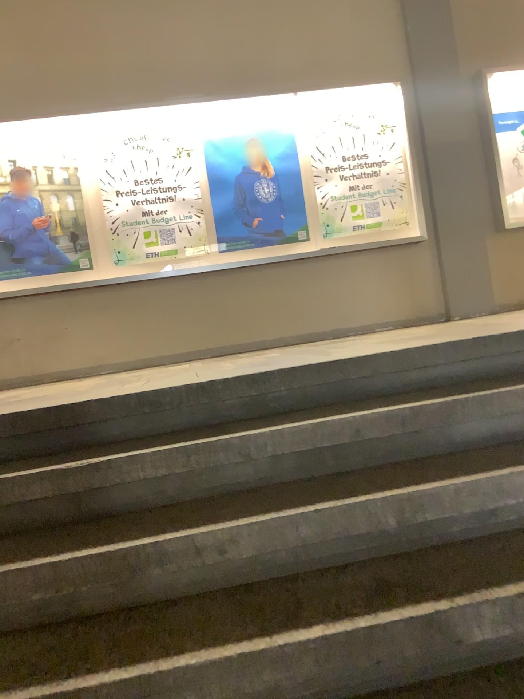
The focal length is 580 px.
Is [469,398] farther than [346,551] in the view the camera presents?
Yes

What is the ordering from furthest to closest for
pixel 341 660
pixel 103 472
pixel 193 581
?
1. pixel 103 472
2. pixel 193 581
3. pixel 341 660

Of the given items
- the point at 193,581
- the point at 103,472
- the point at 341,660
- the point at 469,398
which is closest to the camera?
the point at 341,660

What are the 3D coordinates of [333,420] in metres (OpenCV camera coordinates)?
(0.22, 0.24, 1.78)

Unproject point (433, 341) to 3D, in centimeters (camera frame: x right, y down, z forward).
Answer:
(65, 0, 218)

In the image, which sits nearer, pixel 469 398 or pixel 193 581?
pixel 193 581

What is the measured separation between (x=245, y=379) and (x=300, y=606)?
2.95 ft

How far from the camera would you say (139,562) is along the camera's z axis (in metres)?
1.41

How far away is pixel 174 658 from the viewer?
45.2 inches

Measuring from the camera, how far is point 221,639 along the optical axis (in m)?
1.18

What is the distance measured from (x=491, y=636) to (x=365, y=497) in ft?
1.33

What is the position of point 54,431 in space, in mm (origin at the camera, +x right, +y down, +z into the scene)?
(-689, 299, 1938)

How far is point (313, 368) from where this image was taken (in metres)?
2.08

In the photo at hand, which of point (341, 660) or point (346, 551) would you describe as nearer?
point (341, 660)

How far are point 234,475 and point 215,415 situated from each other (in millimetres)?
325

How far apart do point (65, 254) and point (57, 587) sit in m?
4.00

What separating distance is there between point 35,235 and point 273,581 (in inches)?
167

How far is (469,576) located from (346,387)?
87 cm

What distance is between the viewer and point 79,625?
1347mm

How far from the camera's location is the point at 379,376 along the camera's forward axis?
2.10m

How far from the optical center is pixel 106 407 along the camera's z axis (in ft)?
6.52

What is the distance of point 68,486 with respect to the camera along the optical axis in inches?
66.1

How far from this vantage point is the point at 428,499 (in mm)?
1507
